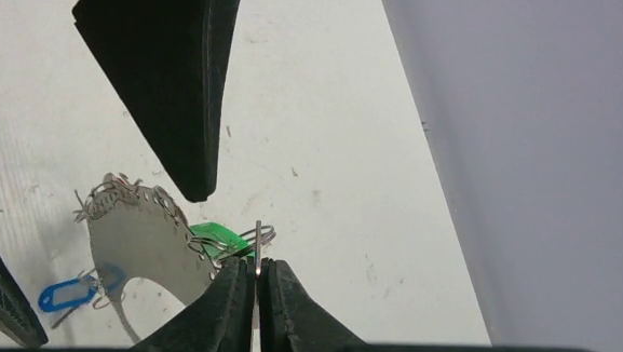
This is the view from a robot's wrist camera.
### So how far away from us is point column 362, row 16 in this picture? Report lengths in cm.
71.0 centimetres, roughly.

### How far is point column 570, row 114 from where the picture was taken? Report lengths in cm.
I'd estimate 63.7 centimetres.

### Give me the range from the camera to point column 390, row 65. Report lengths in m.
Roughly 0.727 metres.

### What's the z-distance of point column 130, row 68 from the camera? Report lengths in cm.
Around 14.9 centimetres.

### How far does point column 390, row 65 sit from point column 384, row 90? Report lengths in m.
approx 0.050 metres

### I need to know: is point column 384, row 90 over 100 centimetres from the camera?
No

